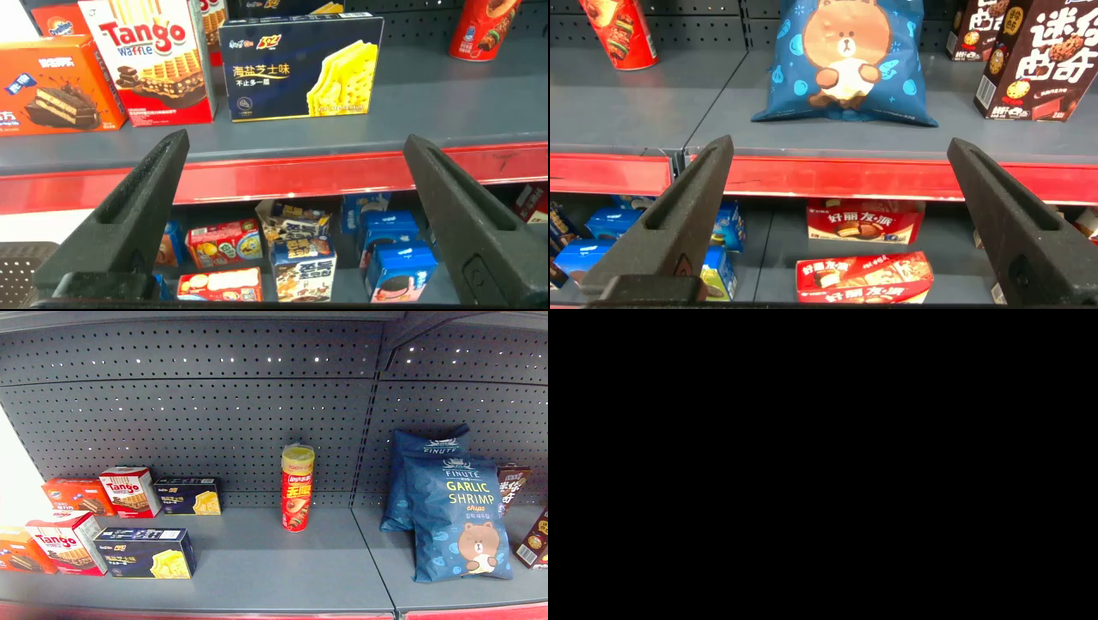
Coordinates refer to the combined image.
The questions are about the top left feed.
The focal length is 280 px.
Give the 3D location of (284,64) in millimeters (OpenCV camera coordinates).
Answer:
(10, -89, 265)

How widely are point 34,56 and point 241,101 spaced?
0.191m

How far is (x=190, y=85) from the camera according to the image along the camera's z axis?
0.275 metres

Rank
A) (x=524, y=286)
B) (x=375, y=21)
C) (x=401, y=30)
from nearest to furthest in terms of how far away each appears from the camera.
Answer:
(x=524, y=286) → (x=375, y=21) → (x=401, y=30)

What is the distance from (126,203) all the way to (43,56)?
255 millimetres

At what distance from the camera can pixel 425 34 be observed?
445 mm

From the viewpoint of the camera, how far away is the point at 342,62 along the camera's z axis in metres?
0.266

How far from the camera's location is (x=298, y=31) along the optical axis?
0.249m

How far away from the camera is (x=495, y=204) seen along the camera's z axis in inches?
3.35

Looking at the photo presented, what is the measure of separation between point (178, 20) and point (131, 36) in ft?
0.149

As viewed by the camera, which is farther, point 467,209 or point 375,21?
point 375,21

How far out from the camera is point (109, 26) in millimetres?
241

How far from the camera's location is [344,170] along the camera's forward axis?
261 mm

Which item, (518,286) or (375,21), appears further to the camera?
(375,21)

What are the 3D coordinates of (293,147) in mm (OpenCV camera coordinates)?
(18, -10, 259)

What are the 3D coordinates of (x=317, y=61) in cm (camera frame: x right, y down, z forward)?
(4.2, -9.2, 26.4)

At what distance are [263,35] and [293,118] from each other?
0.088m

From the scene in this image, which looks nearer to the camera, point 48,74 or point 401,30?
point 48,74

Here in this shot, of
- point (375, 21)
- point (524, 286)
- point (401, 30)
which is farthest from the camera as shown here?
point (401, 30)

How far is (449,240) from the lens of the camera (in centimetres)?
9.4

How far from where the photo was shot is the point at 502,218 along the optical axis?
83 millimetres

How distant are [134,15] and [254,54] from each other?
106mm
